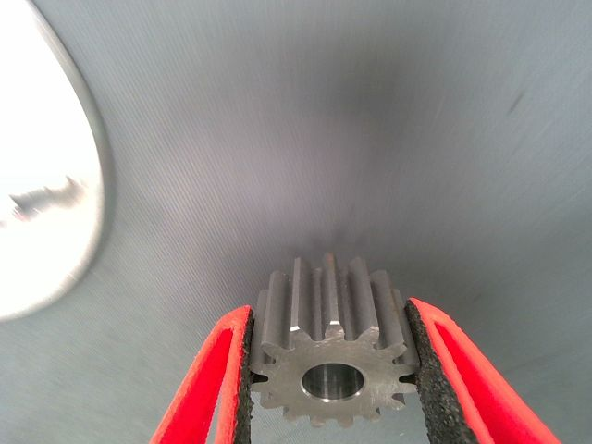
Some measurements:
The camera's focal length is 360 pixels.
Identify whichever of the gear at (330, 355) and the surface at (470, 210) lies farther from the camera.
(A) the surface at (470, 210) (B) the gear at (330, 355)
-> A
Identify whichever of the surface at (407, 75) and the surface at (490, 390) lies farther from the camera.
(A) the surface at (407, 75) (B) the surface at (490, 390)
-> A
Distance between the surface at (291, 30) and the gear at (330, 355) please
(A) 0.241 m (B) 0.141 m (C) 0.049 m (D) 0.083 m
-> D
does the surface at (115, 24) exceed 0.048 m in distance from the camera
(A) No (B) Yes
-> B
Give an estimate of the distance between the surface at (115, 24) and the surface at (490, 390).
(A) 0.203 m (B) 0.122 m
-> B
